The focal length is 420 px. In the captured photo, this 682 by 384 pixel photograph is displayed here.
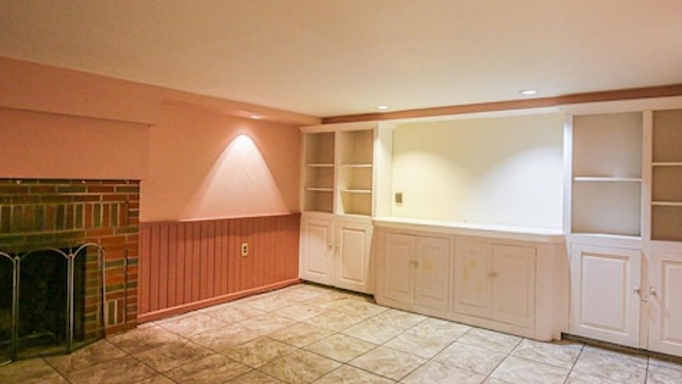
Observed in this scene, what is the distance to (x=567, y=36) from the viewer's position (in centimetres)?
223

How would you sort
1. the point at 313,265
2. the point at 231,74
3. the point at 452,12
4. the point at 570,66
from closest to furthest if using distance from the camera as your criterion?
1. the point at 452,12
2. the point at 570,66
3. the point at 231,74
4. the point at 313,265

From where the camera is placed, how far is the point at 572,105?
362 cm

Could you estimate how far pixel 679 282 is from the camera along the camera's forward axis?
3231 millimetres

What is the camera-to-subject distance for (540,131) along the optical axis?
13.7 feet

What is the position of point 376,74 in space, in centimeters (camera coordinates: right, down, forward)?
(28, -90, 317)

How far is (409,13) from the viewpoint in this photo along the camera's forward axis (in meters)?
2.00

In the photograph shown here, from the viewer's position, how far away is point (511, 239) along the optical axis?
391 centimetres

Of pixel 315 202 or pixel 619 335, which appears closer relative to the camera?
pixel 619 335

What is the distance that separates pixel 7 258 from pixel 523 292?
13.8 ft

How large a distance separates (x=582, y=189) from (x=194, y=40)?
353 cm

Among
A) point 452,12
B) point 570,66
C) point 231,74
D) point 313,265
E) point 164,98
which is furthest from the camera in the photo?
point 313,265

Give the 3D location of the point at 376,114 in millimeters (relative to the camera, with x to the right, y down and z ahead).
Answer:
(446, -948, 5085)

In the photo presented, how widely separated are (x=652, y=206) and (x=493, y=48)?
2.20 metres

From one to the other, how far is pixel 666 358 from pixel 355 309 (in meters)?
2.78

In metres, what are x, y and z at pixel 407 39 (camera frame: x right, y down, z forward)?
(0.38, -0.88, 2.37)

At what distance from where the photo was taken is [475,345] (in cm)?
363

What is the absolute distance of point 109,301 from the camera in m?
3.85

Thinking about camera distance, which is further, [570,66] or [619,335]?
[619,335]

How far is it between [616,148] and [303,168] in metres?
3.59

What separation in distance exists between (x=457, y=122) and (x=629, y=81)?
6.08 feet

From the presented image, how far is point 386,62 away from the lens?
2855 mm

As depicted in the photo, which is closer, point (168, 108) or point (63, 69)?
point (63, 69)
